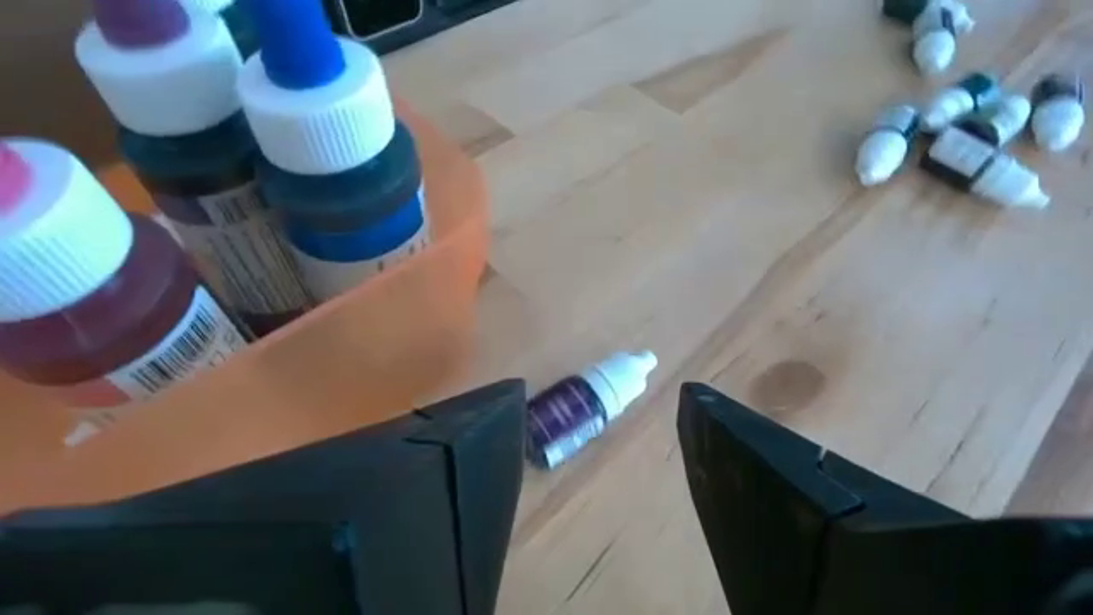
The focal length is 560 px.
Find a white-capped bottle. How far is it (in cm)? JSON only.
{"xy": [882, 152], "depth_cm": 23.2}
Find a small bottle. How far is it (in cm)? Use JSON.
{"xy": [965, 161], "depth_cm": 23.1}
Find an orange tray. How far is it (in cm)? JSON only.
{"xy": [366, 357], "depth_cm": 13.3}
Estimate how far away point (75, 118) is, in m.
0.206
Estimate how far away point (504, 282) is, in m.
0.202
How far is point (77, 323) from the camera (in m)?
0.097
